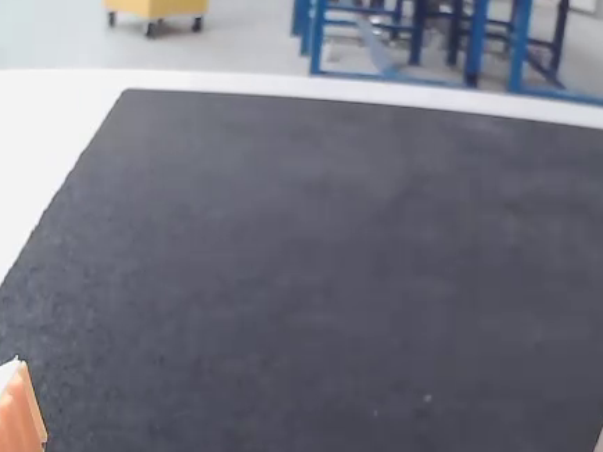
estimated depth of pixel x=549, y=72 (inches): 140.3
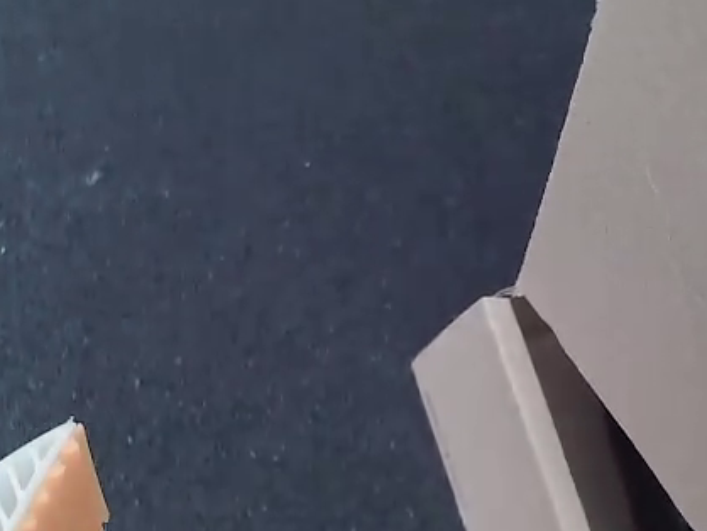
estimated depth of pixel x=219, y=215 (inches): 10.8
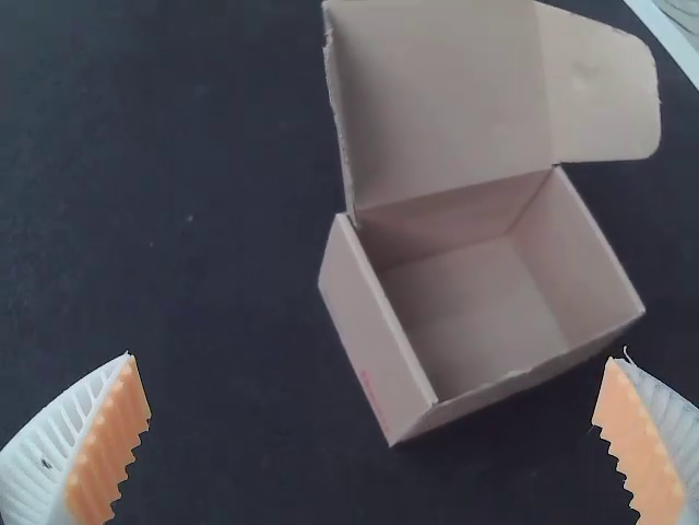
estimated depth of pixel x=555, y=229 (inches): 16.9
